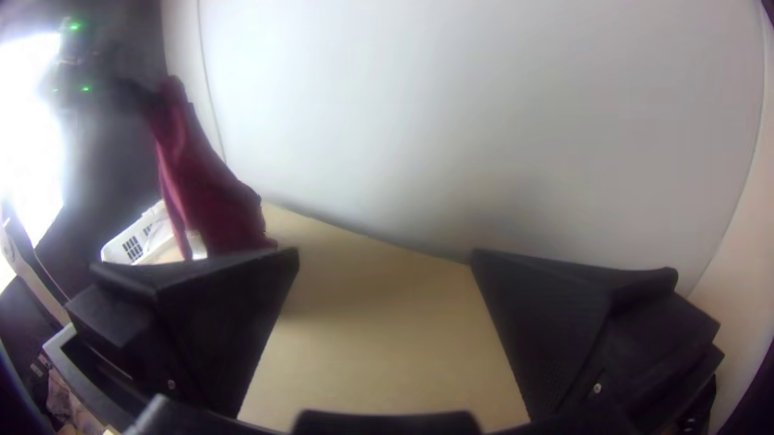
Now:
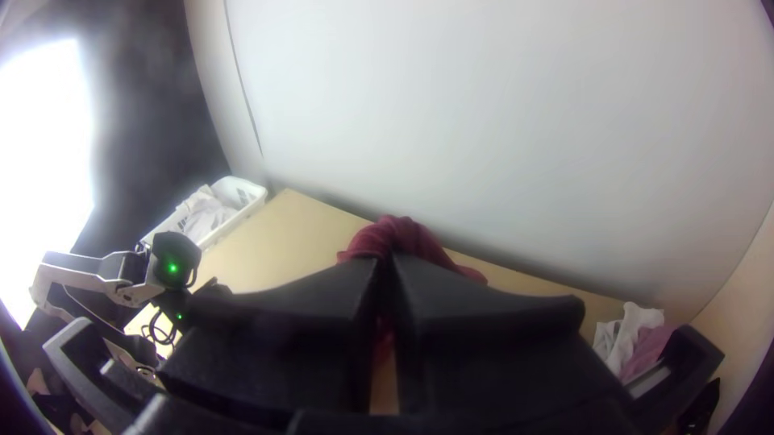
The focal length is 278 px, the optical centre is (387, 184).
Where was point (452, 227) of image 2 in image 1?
[409, 228]
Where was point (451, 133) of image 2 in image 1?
[401, 129]
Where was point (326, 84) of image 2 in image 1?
[286, 89]
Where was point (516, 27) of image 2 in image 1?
[459, 20]
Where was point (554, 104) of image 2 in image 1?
[500, 91]
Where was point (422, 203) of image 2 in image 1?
[377, 204]
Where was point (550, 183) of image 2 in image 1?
[503, 172]
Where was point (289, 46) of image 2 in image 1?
[253, 54]
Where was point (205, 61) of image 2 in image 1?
[178, 72]
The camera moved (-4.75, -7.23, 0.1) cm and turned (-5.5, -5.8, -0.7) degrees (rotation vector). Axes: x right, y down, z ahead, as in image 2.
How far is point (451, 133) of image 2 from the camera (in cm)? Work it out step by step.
In image 1: (401, 129)
Lens distortion: small
Without the rotation = (401, 129) rotated by (5.5, 5.8, 0.7) degrees = (431, 100)
Parallax in y = 100 - 133 = -33 px
Pixels from centre = 100 - 184 = -84 px
Depth = (focal length * move down - pixels from centre * move ahead) / parallax = (278 * (-7.23) - (-84) * 0.1) / (-33) = (-2009.94 - (-8.4)) / (-33) = -2001.54 / (-33) = 60.7 cm
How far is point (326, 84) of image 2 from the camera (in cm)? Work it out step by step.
In image 1: (286, 89)
Lens distortion: too large to triangulate
Estimated depth: about 75.2 cm
